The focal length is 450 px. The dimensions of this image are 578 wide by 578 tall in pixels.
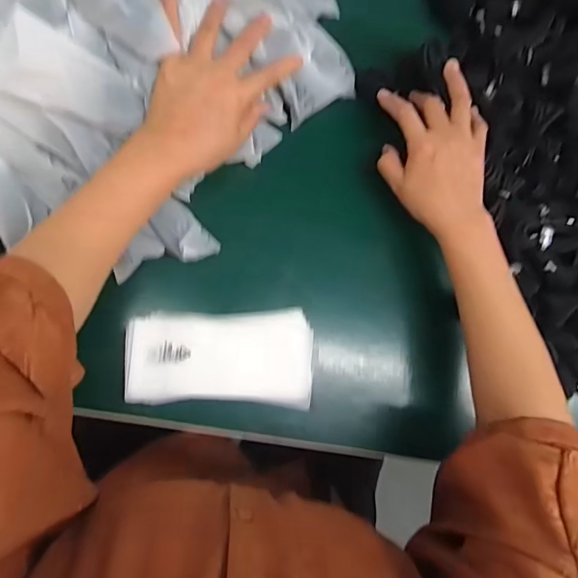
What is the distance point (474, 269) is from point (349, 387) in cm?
17.3

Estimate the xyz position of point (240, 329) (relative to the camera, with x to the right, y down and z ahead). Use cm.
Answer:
(-4.8, 4.1, 45.5)

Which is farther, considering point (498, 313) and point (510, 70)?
point (510, 70)

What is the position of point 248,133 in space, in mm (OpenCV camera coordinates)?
(-38, -147, 428)

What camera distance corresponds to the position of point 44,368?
308mm

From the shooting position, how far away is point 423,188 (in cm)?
43.2

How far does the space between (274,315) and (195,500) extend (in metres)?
0.195

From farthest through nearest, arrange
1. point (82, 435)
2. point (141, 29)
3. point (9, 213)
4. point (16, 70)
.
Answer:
point (82, 435)
point (9, 213)
point (141, 29)
point (16, 70)

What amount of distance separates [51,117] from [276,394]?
0.312 meters

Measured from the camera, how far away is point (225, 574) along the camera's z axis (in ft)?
0.857

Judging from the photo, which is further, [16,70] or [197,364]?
[197,364]

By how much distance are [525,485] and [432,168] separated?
277mm

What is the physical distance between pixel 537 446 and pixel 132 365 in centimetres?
34.4

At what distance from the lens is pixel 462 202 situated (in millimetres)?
422

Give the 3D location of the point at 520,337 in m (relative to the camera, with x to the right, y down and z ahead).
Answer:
(0.201, 0.042, 0.394)

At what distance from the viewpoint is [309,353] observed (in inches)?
17.98

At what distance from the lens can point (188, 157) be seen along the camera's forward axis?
393 millimetres

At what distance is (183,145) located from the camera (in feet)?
1.262

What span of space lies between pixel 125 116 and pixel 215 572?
34.9cm

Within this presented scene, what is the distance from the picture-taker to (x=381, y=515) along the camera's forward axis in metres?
0.599

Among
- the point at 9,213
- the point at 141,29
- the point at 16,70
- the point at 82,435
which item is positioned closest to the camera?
the point at 16,70

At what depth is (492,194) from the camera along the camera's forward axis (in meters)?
0.485
